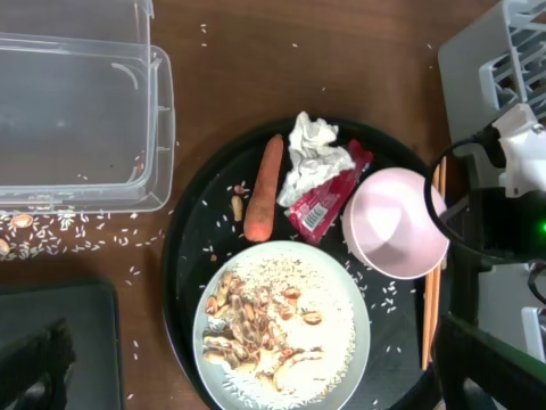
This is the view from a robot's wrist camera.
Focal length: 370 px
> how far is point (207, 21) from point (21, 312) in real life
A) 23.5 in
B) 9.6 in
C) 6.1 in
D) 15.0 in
D)
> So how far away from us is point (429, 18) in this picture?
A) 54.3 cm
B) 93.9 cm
A)
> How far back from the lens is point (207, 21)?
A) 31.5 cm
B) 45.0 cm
B)
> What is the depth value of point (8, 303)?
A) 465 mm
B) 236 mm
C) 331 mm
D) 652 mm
C)
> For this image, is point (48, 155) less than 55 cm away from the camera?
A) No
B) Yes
B)
